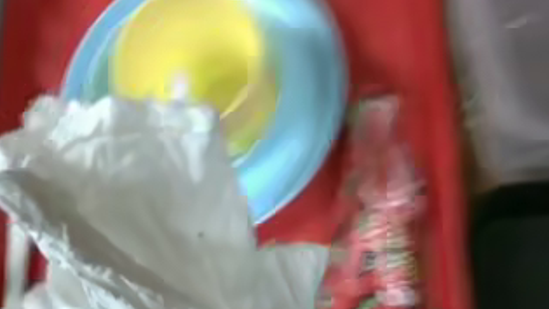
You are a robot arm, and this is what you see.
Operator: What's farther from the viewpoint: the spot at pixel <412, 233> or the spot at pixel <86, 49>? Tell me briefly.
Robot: The spot at pixel <86, 49> is the farther one.
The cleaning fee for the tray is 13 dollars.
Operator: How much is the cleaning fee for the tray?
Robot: 13 dollars
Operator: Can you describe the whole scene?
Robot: A blurry view from above shows a red surface holding a round light blue dish with a yellow item in it. A crumpled white paper or tissue covers the lower left, and a shiny, crinkled reddish wrapper-like item lies to the right. Grey and black areas are visible beyond the red surface's right edge.
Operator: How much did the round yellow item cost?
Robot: The photo can't tell us what the yellow item cost.
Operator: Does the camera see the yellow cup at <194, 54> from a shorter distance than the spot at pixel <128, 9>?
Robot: Yes
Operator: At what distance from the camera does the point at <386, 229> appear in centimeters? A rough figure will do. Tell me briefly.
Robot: 30 cm from the camera.
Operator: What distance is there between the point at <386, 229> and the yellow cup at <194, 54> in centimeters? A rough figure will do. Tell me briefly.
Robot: Estimated: 13 cm.
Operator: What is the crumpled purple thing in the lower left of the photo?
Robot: It's white, not purple; it looks like crumpled paper or tissue.
